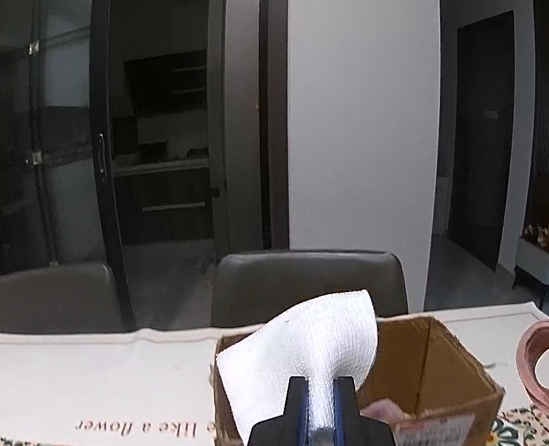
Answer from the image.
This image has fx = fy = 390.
Is distance camera to the spot at [344, 270] smaller than 2 meters?
yes
Is the spot at [338, 65] further back in the scene than the spot at [142, 185]?
no
For this image, is the spot at [122, 81] less than 1.5 meters away from the camera?
no
Farther one, the spot at [489, 269] or the spot at [182, 355]?
spot at [489, 269]
how far the spot at [182, 355] from the spot at [344, 270]
Use meters. Number only.
0.33
Say the depth of the spot at [522, 142]. Use meters. Number only.
2.28
dist the spot at [338, 65] to the spot at [522, 142]? Use meters. Number only.
1.75
